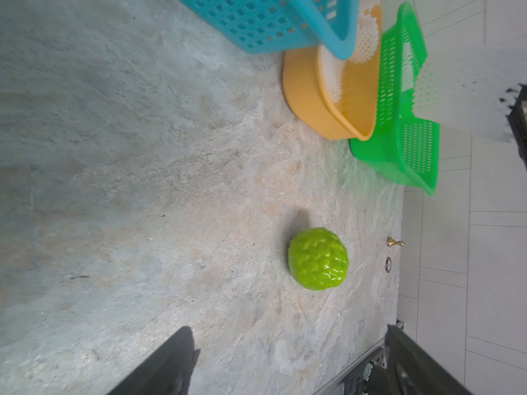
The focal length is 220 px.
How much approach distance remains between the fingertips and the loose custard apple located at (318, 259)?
Something like 134 millimeters.

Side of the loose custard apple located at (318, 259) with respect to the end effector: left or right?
Pretty sure it's right.

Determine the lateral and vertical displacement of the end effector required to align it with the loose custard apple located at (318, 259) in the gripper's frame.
The gripper should go 30 millimeters right and 73 millimeters down.

